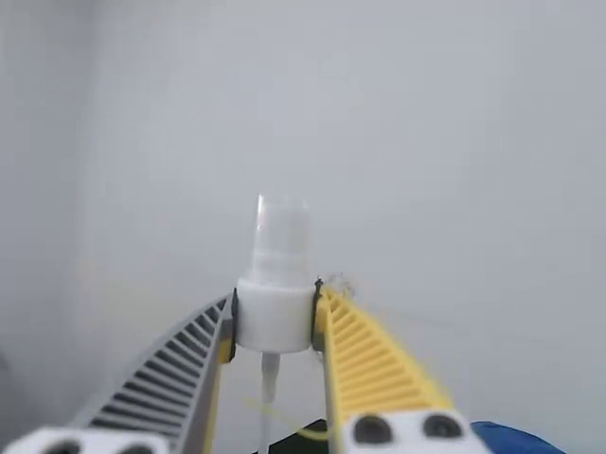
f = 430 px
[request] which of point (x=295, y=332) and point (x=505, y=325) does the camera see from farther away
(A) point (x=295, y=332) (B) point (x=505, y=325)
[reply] (B)
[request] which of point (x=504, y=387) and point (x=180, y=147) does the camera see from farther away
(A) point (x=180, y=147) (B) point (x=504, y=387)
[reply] (A)
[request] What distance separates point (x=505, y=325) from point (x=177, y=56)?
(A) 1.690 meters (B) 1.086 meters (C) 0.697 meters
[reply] (C)
